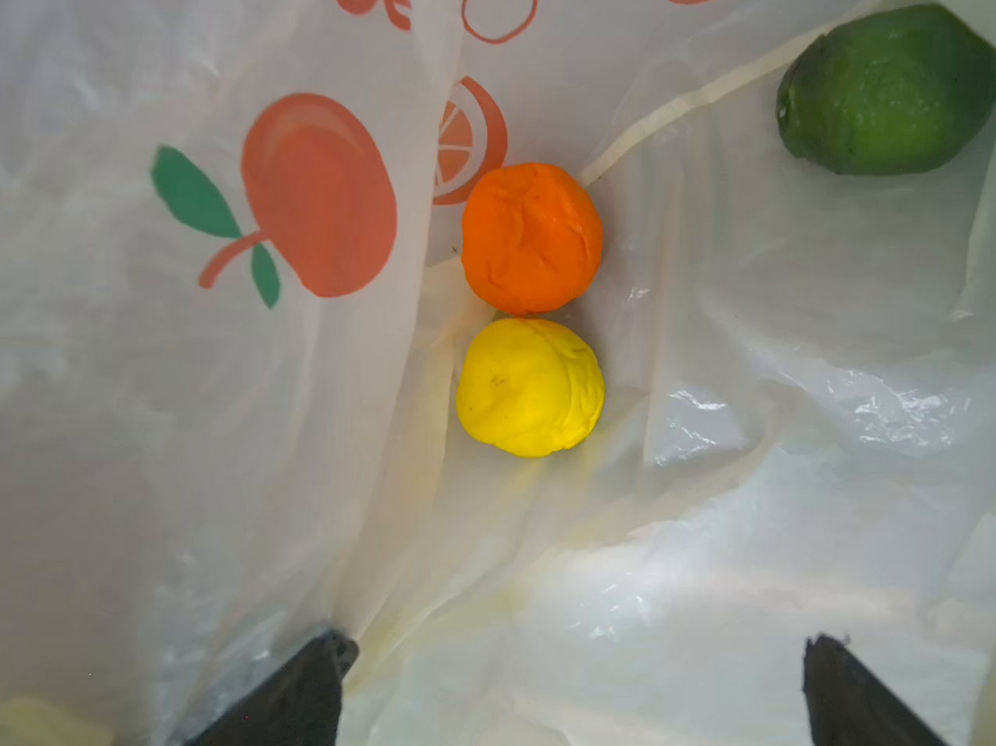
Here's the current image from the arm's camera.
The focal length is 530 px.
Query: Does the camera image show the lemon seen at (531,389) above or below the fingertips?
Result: In the camera image, the lemon seen at (531,389) is above the fingertips.
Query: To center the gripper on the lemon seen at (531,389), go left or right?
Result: left
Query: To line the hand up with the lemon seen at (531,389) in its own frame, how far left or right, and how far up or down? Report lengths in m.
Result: The gripper should go 0.017 m to the left and 0.035 m down.
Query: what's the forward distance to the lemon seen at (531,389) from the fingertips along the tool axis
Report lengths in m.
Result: Something like 0.157 m.
